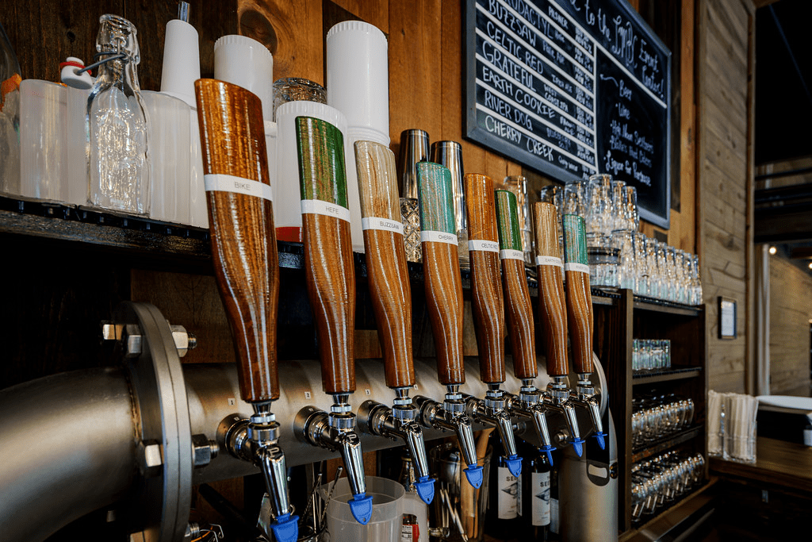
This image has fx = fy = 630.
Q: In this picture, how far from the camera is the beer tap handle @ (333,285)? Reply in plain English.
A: The distance from the camera to the beer tap handle @ (333,285) is 613 millimeters.
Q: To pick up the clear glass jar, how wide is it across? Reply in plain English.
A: Edge to edge, the clear glass jar spans 59 millimeters.
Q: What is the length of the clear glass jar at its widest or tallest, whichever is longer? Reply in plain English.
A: From one end to the other, the clear glass jar is roughly 191 millimeters.
